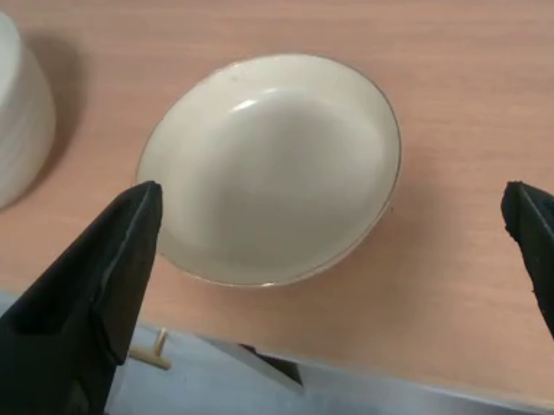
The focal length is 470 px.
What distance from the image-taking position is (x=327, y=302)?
0.721ft

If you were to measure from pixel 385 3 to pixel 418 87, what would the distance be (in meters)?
0.085

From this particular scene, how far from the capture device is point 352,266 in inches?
8.89

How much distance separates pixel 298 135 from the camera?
0.898 feet

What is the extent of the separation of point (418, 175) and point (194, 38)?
0.198 meters

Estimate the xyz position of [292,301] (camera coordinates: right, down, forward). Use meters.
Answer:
(0.008, 0.044, 0.224)

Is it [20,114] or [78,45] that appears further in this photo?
[78,45]

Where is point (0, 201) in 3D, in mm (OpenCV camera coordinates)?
(-160, -3, 281)

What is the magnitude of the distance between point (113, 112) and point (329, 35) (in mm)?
153

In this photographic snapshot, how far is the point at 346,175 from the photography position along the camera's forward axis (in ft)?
0.830

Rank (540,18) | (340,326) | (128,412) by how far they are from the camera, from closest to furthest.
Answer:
(340,326)
(540,18)
(128,412)

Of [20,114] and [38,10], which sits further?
[38,10]

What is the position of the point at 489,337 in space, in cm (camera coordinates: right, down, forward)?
(8.9, 5.5, 19.5)

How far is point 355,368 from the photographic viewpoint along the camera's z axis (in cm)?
20.2

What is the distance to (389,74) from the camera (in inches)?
11.23

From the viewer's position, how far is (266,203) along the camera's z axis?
0.255m

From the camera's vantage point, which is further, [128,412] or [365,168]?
[128,412]

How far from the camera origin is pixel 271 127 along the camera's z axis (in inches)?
11.03

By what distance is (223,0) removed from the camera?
36.3 cm

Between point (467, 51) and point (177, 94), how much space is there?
18.6 centimetres

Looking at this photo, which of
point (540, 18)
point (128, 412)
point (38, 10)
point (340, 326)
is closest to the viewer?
point (340, 326)

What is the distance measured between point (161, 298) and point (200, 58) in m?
0.176

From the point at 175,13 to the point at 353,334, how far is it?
283 mm
